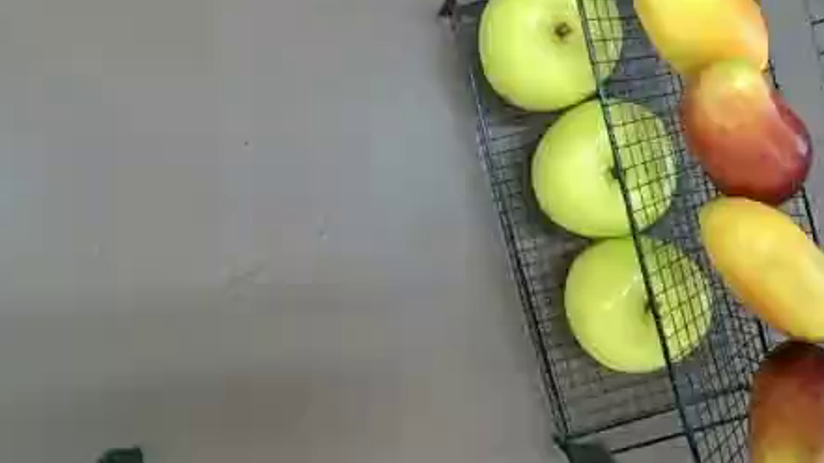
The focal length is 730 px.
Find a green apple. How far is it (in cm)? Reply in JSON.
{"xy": [537, 64], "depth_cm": 54.5}
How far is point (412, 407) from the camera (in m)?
0.64
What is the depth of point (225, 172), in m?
0.63
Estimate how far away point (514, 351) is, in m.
0.64
